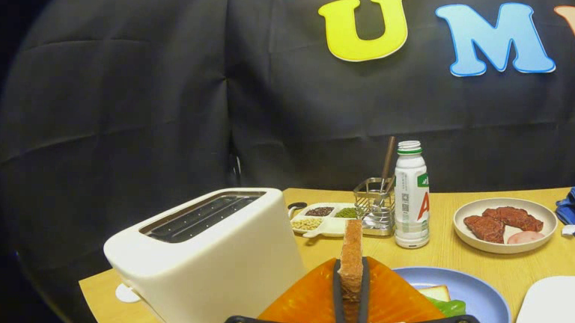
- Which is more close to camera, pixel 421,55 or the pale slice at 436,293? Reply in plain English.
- Of pixel 421,55 and the pale slice at 436,293, the camera is closer to the pale slice at 436,293.
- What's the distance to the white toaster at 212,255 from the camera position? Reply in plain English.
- From the lens, the white toaster at 212,255 is about 175 millimetres away.
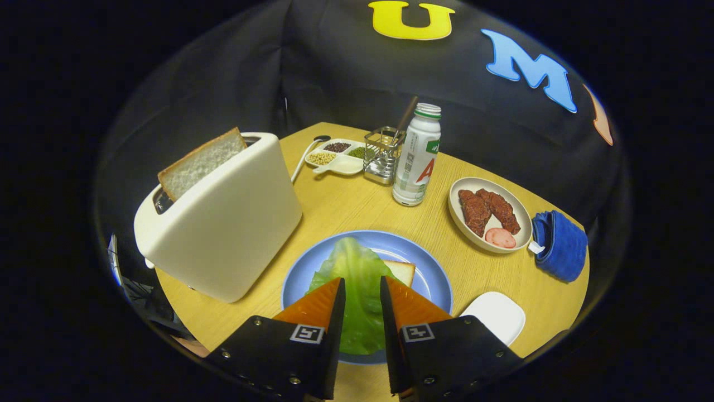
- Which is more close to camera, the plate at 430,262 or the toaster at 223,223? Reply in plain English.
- Of the plate at 430,262 and the toaster at 223,223, the camera is closer to the toaster.
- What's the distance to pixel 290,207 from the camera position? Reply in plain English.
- From the lens, pixel 290,207 is about 238 millimetres away.
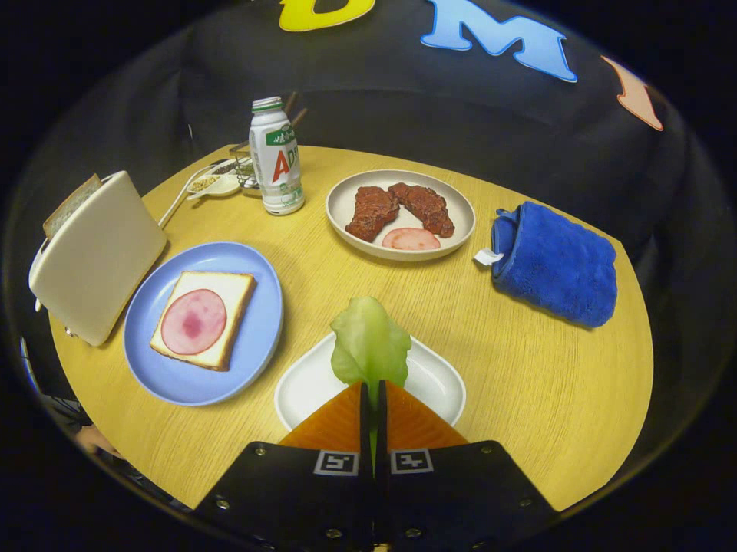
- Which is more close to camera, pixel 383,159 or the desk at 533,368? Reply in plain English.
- Of pixel 383,159 and the desk at 533,368, the camera is closer to the desk at 533,368.
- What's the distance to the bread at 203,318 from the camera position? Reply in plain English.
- From the lens, the bread at 203,318 is about 199 millimetres away.
